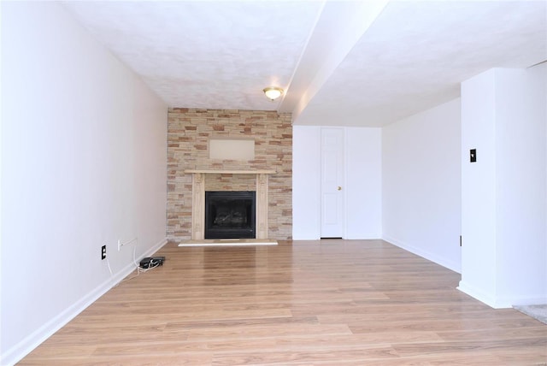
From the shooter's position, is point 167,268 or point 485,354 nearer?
point 485,354

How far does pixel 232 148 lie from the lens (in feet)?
16.2

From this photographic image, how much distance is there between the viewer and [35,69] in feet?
5.28

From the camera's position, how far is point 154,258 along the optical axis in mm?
3320

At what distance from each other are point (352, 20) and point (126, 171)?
2.52 m

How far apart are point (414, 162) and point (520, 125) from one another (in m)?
1.66

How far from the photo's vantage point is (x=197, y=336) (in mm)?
1756

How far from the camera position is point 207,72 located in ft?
9.59

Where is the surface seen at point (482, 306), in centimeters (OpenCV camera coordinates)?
(171, 101, 221)

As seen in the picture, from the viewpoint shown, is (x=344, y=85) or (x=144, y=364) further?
(x=344, y=85)

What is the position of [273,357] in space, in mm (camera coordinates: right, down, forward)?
(2, 1000, 1551)

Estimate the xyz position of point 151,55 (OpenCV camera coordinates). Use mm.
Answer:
(-1142, -1198, 2529)

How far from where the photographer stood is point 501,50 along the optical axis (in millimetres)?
1925

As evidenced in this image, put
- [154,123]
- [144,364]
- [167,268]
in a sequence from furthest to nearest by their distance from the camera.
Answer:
1. [154,123]
2. [167,268]
3. [144,364]

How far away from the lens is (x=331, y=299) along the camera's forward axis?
7.61 ft

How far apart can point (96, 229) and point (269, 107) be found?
307 cm

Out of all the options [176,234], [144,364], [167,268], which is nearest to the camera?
[144,364]

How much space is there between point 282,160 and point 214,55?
2.51 metres

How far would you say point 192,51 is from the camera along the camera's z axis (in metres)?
2.44

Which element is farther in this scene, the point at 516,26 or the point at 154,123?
the point at 154,123

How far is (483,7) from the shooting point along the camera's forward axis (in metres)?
1.44

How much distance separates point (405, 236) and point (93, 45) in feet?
14.6

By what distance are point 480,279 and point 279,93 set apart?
285 centimetres
